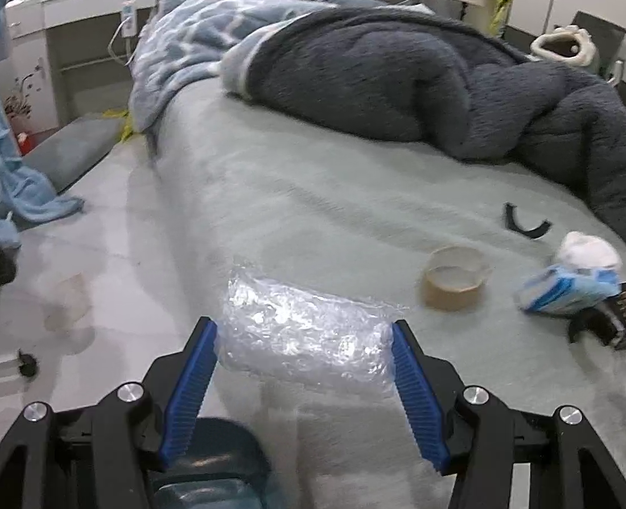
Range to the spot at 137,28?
41.2 inches.
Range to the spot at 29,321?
23.7 inches.
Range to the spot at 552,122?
13.7 inches.
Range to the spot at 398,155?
14.9 inches.
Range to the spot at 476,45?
18.2 inches.
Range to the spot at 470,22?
75.5 inches.
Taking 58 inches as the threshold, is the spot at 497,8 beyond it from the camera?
Yes.
